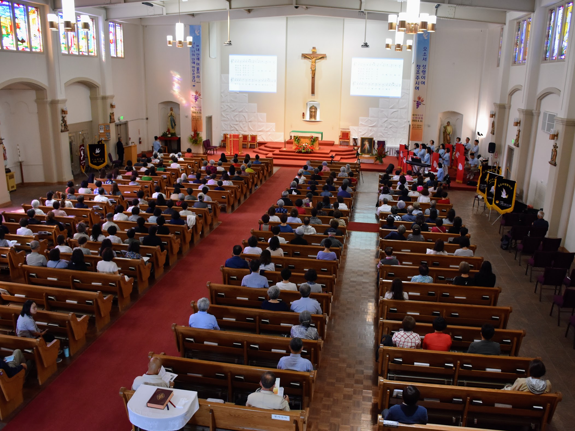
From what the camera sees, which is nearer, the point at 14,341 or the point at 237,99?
the point at 14,341

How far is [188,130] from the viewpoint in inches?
861

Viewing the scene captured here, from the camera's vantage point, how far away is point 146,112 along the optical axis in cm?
2253

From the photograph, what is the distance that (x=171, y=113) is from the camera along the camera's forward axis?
22541mm

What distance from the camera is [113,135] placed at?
64.5 ft

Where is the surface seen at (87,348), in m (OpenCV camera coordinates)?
(-2.73, 1.83, 6.73)

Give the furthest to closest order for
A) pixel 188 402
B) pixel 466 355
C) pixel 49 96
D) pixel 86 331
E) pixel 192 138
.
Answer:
pixel 192 138
pixel 49 96
pixel 86 331
pixel 466 355
pixel 188 402

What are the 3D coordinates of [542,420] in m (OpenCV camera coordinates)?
(2.55, 2.05, 4.78)

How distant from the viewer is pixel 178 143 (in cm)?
2277

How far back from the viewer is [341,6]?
52.4 ft

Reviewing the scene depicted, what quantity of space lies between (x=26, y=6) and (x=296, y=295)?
1358 centimetres

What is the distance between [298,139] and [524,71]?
950 centimetres

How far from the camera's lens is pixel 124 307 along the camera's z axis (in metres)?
7.82

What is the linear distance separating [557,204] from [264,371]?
30.6 ft

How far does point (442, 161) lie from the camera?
1806 cm

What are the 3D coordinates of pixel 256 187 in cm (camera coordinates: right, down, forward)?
(-102, -94, 1616)

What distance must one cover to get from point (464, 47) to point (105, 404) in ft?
64.6

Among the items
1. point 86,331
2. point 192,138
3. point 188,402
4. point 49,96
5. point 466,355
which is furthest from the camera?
point 192,138

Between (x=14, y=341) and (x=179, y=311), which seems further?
(x=179, y=311)

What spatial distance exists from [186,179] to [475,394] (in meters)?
10.9

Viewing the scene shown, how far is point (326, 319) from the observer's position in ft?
21.6

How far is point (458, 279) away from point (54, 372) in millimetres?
5682

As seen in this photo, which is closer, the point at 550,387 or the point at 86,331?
the point at 550,387
